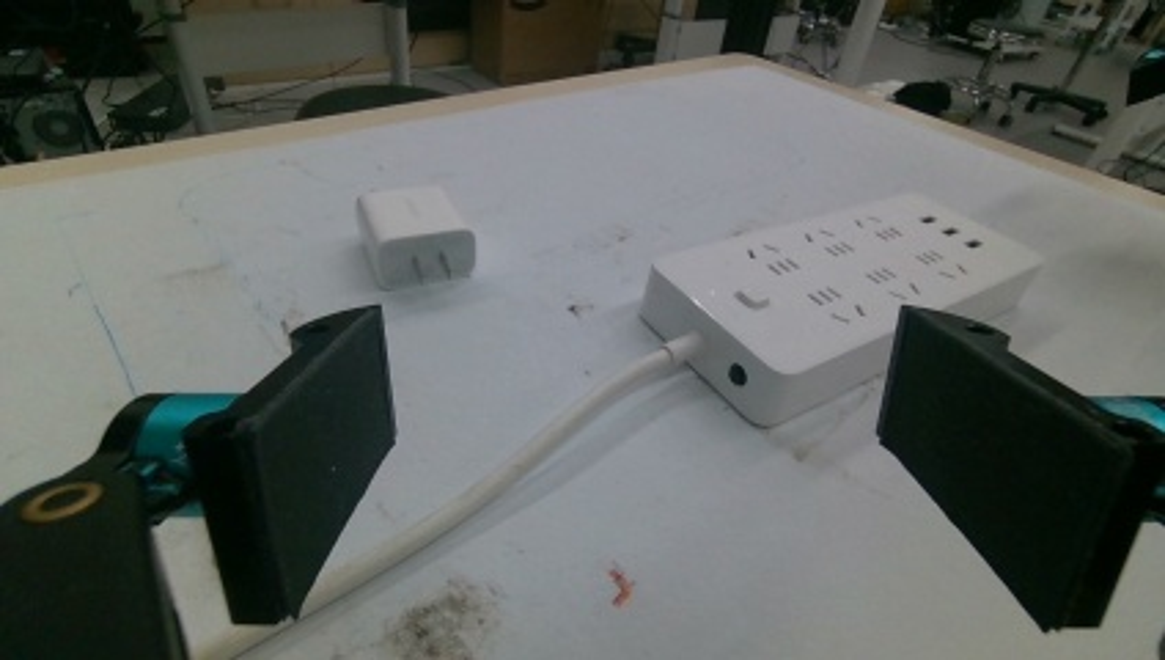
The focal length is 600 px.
| required jaw opening for the adapter near 416,240 | 5cm |
| distance camera to the adapter near 416,240 | 27cm |
